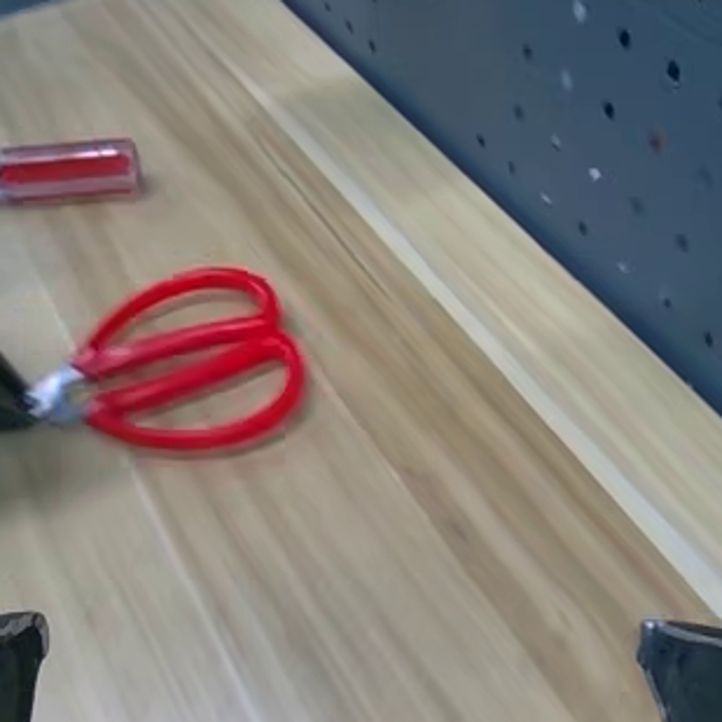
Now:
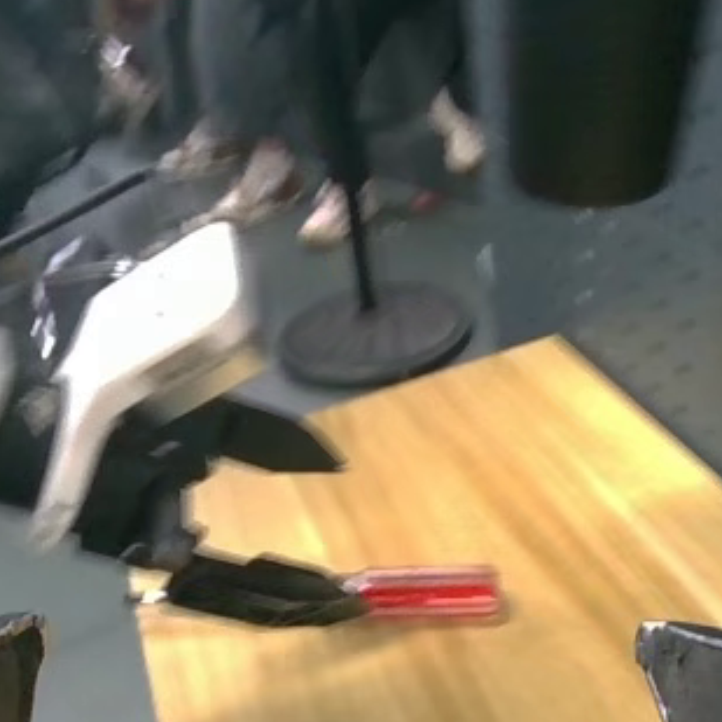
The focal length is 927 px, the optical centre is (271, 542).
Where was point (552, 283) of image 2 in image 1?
out of view
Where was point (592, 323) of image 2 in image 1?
out of view
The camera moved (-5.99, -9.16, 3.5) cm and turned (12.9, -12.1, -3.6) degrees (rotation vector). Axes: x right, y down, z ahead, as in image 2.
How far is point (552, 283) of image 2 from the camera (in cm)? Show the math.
Match in image 1: out of view, so can't triangulate
Depth by eye: about 56.9 cm
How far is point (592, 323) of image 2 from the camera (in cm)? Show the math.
Match in image 1: out of view, so can't triangulate
Depth by eye: about 53.5 cm
